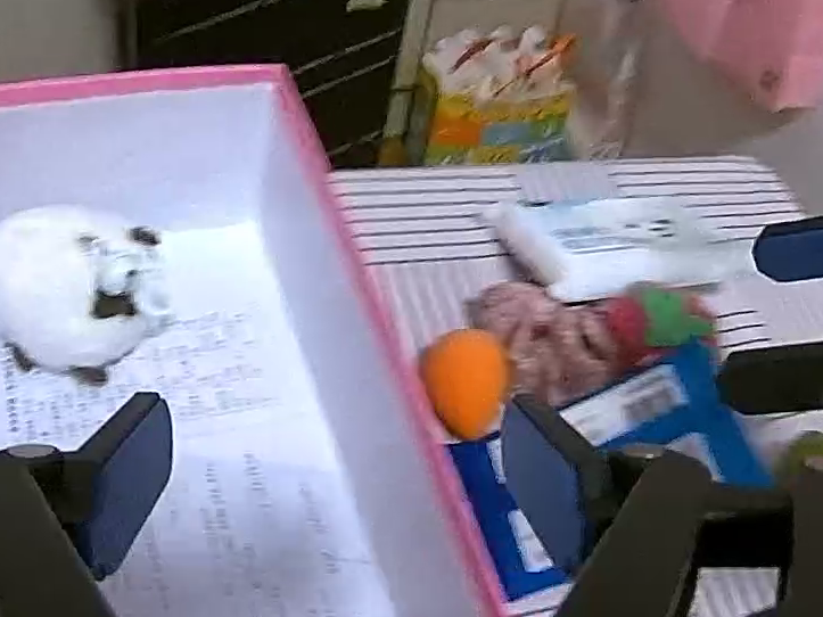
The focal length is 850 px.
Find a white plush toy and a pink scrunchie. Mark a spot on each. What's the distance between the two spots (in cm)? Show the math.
White plush toy: at (73, 282), depth ≈ 35.9 cm
Pink scrunchie: at (559, 350), depth ≈ 39.3 cm
Difference in the image plane ≈ 22.4 cm
Depth difference = 39.3 - 35.9 = 3.4 cm
Distance = sqrt(difference in the image plane^2 + depth difference^2) = sqrt(22.4^2 + 3.4^2) = 22.7 cm
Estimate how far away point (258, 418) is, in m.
0.393
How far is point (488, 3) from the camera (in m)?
1.378
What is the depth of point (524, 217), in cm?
47.5
